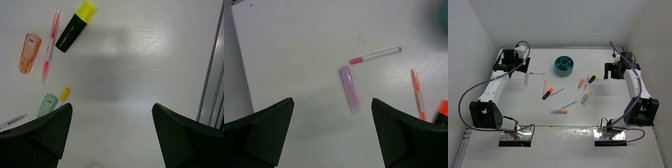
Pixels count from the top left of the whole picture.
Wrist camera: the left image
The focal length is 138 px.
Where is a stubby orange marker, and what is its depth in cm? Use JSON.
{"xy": [30, 52], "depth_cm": 27.2}
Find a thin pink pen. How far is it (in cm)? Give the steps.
Pixel: (50, 43)
Opposite edges: (43, 80), (59, 9)
Apparent size = sqrt((59 - 43)**2 + (80 - 9)**2) = 73 px
Real size ~ 14.8 cm
Depth = focal length * real size / apparent size = 138 * 14.8 / 73 = 28.0 cm
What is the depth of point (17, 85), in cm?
30.7
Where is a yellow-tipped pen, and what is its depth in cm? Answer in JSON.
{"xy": [64, 94], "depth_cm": 30.3}
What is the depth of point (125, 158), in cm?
35.8
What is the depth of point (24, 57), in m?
0.276
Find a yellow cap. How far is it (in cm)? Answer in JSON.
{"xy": [86, 12], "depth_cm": 24.3}
